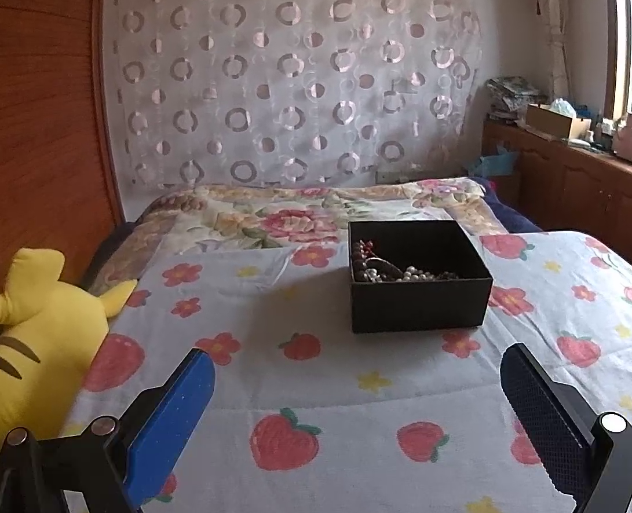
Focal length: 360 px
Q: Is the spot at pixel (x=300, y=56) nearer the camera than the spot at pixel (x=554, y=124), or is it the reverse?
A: spot at pixel (x=554, y=124)
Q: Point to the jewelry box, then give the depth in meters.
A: (x=420, y=304), 0.3 metres
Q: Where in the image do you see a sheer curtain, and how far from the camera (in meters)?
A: (x=289, y=69), 1.9 metres
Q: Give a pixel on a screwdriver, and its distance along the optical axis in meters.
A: no screwdriver visible
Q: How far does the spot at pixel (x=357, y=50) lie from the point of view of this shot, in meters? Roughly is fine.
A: 1.8
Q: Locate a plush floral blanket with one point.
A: (x=296, y=216)
